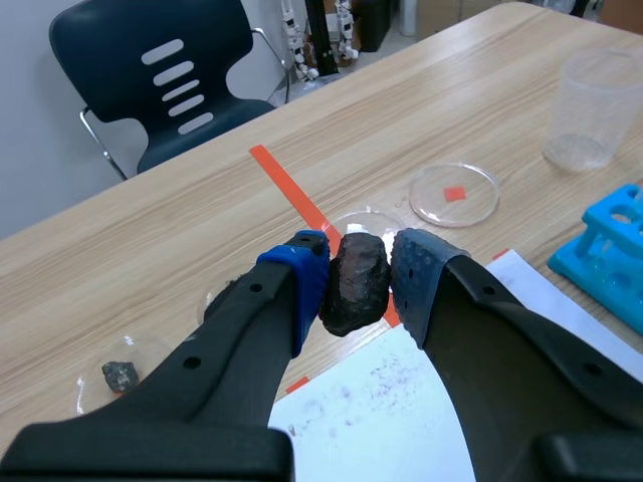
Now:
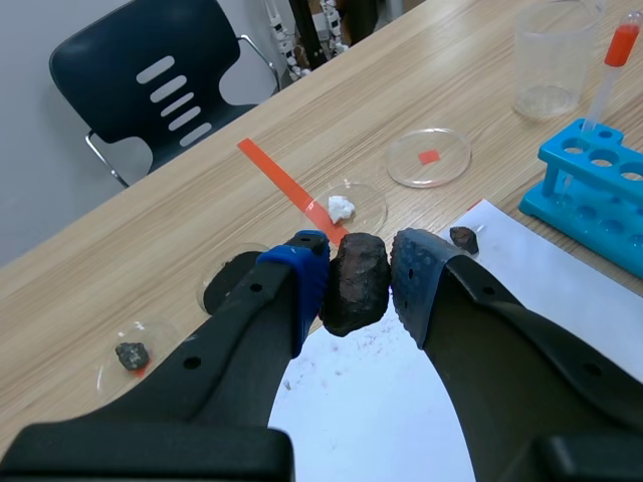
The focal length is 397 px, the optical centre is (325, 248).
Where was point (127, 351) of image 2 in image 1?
[115, 372]
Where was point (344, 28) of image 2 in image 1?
[355, 32]
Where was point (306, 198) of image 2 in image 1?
[322, 220]
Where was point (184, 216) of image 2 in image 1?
[187, 221]
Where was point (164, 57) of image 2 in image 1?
[173, 40]
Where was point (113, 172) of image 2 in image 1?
[105, 153]
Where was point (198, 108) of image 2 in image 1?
[201, 97]
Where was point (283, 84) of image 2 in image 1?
[291, 83]
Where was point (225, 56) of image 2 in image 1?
[237, 47]
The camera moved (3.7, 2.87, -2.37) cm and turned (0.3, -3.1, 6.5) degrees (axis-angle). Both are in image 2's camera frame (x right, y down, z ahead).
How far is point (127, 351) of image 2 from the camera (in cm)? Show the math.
Match in image 1: (115, 372)
Lens distortion: small
Corrected for the turn = (115, 372) rotated by (-0.3, 3.1, -6.5) degrees = (156, 392)
Disparity in y = 392 − 351 = 41 px
Pixels from centre = 392 − 248 = 144 px
Depth = (focal length × move down − pixels from centre × move ahead) / disparity = (397 × 2.87 − 144 × (-2.37)) / 41 = (1139.39 − (-341.28)) / 41 = 1480.67 / 41 = 36.1 cm
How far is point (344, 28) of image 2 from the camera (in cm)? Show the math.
Match in image 1: (355, 32)
Lens distortion: small
Corrected for the turn = (355, 32) rotated by (-0.3, 3.1, -6.5) degrees = (352, 31)
Disparity in x = 352 − 344 = 8 px, too small to triangulate
Depth by eye ≈ 203.0 cm
